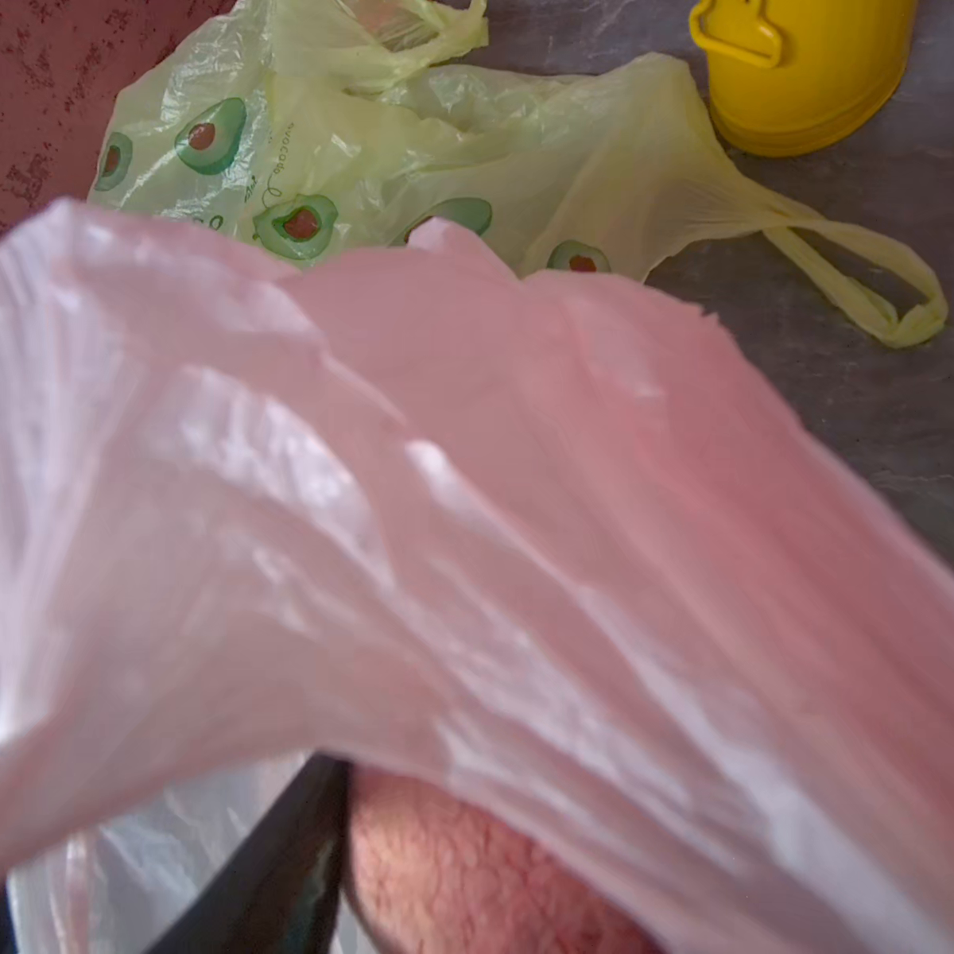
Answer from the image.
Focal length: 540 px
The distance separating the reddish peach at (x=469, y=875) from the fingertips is 2 cm.
